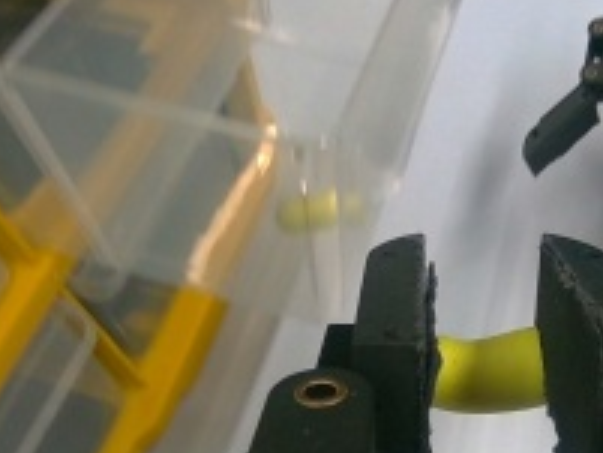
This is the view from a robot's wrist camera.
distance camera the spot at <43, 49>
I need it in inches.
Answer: 5.9 inches
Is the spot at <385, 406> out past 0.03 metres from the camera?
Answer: yes
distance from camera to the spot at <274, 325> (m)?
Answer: 0.318 metres
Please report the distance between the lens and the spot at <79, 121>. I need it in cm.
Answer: 14.1 centimetres
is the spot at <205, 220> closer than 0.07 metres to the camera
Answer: no
